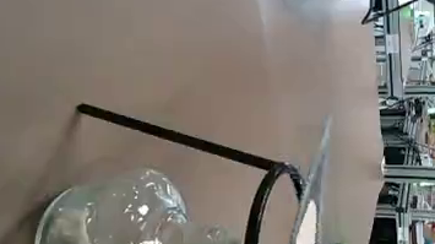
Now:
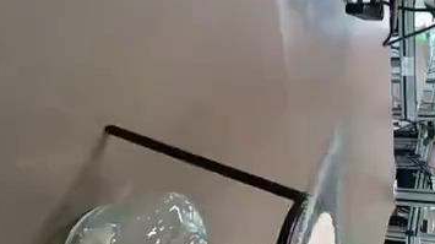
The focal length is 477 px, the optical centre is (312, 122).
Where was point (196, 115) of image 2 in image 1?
[173, 95]
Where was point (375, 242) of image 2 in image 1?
[364, 219]
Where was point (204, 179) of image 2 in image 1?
[183, 159]
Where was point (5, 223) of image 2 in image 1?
out of view
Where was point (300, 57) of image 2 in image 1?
[280, 35]
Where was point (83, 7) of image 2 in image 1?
out of view
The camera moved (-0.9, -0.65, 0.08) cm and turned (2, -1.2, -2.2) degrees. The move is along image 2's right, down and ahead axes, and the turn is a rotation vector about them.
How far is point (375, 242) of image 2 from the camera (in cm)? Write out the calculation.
Match in image 1: (364, 219)
Lens distortion: small
With the camera's turn undone = (364, 219) rotated by (-2, 1.2, 2.2) degrees = (370, 239)
Parallax in x = 370 − 375 = -5 px, too small to triangulate
Depth by eye ≈ 114.1 cm
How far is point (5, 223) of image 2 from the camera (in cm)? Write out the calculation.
Match in image 1: out of view, so can't triangulate
Depth by eye ≈ 20.8 cm
